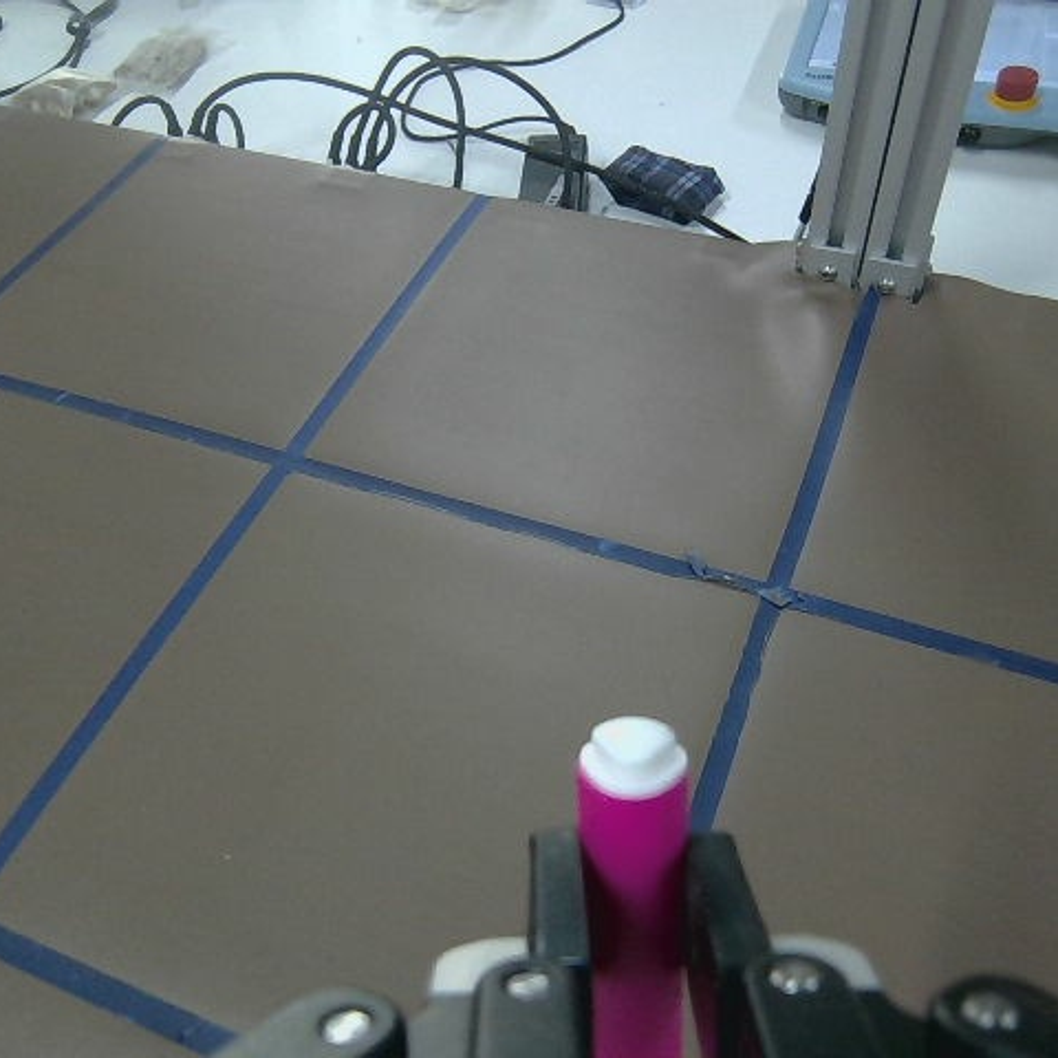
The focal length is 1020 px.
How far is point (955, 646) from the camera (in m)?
0.42
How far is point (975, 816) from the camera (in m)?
0.38
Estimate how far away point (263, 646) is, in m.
0.44
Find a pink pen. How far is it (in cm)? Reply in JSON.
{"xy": [631, 781], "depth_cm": 13.9}
